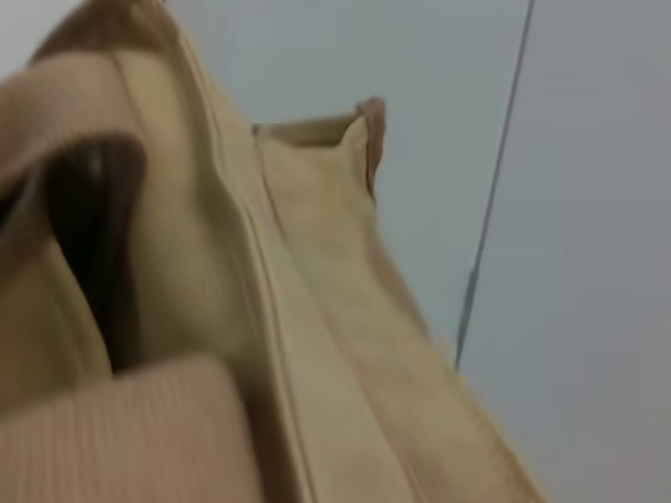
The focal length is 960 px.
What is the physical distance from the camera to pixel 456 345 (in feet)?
1.900

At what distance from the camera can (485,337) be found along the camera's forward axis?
56.7 cm

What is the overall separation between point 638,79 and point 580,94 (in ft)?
0.110

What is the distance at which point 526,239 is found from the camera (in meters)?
0.554

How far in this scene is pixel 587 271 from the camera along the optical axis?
531mm

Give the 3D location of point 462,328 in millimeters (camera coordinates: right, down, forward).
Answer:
(77, 46, 577)

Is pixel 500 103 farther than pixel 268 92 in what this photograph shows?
No

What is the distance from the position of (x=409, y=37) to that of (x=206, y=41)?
0.210m

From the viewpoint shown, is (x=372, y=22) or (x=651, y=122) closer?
(x=651, y=122)

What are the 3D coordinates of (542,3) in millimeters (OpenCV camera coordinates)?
(121, -145, 558)

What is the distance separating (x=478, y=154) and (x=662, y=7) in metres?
0.131

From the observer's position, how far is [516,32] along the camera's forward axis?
56.7cm

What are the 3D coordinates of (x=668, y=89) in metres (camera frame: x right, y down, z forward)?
(0.178, -0.087, 0.511)

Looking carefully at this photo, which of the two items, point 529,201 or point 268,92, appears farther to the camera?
point 268,92

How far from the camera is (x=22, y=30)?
2.425 ft

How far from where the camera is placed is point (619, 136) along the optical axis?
1.721 feet

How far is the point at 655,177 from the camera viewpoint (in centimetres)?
51.1

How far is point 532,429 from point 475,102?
197 mm

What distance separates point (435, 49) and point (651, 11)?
0.136 m

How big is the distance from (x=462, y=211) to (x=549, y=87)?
8.9cm

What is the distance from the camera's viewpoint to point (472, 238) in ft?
1.890
